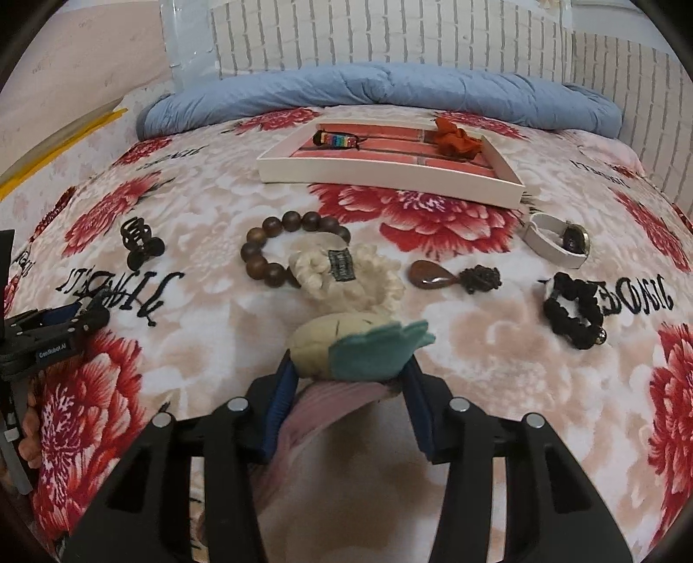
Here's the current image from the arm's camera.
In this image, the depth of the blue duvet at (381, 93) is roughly 677 mm.
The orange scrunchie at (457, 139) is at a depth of 351 mm.
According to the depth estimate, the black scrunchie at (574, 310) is 163 mm from the camera.
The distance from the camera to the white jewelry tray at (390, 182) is 286 mm.
